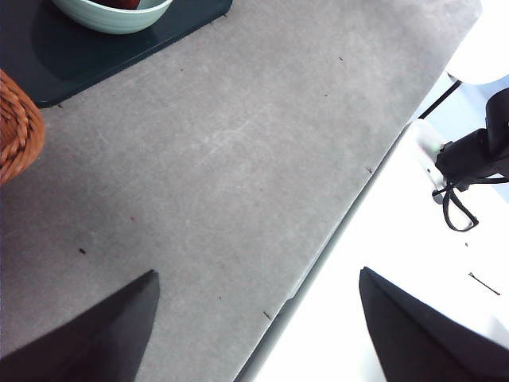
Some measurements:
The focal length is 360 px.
you need to point at the wicker basket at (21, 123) - up or down in your camera picture? up
Please report the left/right offset of the dark tray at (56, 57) from the gripper. 17.2 centimetres left
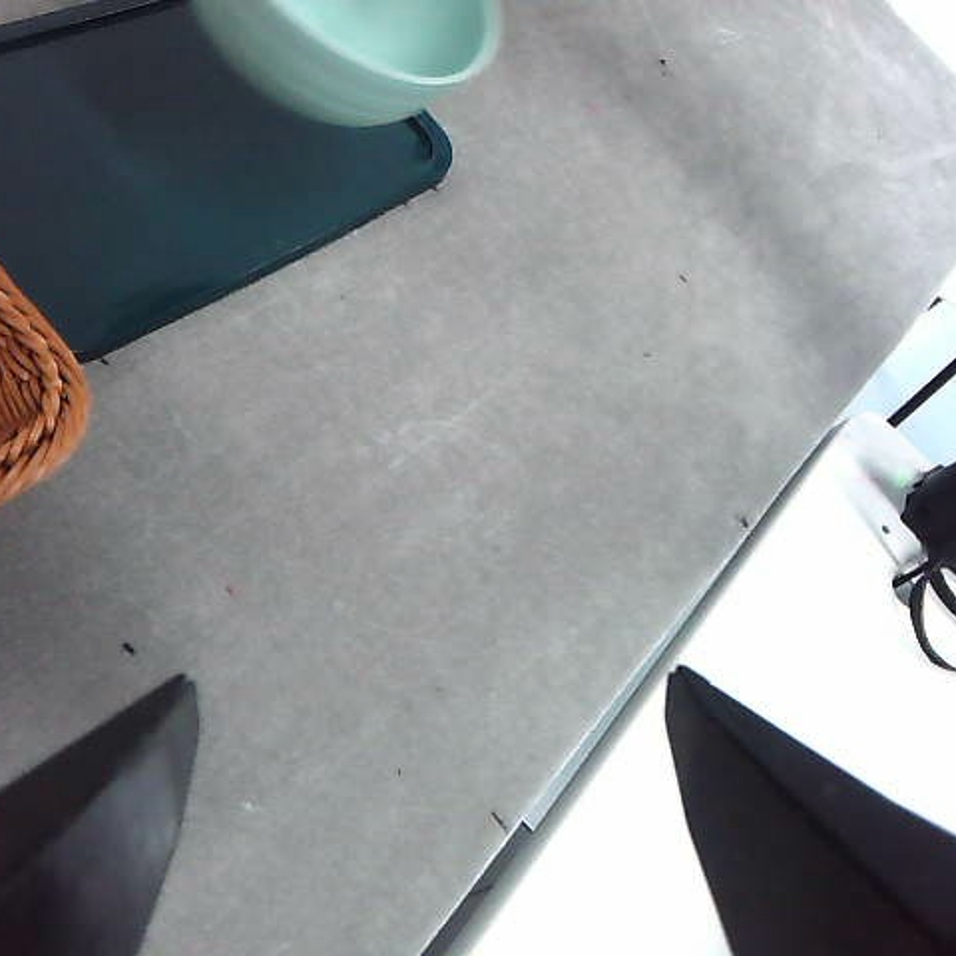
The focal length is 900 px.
you need to point at the bowl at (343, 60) - up or down in your camera picture? up
Please report the left/right offset of the bowl from the gripper. 3.8 centimetres left
